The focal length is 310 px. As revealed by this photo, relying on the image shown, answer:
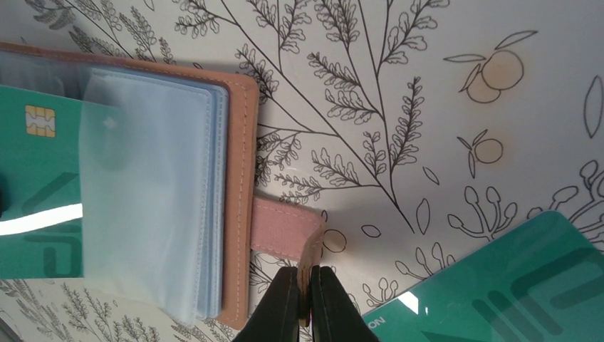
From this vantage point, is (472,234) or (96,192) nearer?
(472,234)

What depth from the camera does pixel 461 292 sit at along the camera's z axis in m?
0.095

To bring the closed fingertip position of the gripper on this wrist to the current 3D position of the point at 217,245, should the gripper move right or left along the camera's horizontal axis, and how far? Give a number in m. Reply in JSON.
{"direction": "left", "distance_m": 0.035}

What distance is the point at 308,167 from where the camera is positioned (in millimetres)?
102

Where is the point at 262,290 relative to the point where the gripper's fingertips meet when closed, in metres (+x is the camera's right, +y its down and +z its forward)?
(-0.019, 0.014, 0.031)

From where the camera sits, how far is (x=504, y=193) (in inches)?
3.27

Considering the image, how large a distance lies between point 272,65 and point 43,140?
94 millimetres

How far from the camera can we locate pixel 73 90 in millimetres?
120

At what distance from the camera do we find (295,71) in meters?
0.095

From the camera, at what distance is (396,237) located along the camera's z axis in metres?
0.098

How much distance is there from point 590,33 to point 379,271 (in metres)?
0.083

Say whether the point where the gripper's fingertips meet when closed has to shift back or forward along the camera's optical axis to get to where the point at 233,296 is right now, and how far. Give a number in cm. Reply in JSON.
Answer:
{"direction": "forward", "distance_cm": 3.2}

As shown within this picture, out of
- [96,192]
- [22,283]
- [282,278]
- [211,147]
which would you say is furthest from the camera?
[22,283]

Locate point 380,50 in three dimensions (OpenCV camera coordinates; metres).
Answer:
(0.021, -0.034, 0.084)

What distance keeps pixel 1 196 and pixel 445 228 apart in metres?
0.165

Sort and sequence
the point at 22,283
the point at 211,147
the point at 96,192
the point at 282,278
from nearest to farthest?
1. the point at 282,278
2. the point at 211,147
3. the point at 96,192
4. the point at 22,283

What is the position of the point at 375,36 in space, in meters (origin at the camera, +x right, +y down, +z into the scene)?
(0.020, -0.038, 0.084)

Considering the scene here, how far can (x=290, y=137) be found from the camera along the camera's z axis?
10.2 cm

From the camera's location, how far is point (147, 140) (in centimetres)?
11.4

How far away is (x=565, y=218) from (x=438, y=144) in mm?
37

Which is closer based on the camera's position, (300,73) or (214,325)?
(300,73)

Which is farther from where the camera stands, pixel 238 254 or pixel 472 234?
pixel 238 254

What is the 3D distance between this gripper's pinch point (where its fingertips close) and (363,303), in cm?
2.8

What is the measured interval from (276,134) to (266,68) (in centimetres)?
2.1

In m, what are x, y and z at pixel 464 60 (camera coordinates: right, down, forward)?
(0.041, -0.029, 0.078)

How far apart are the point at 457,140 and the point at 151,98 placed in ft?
0.333

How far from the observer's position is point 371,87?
8.8 centimetres
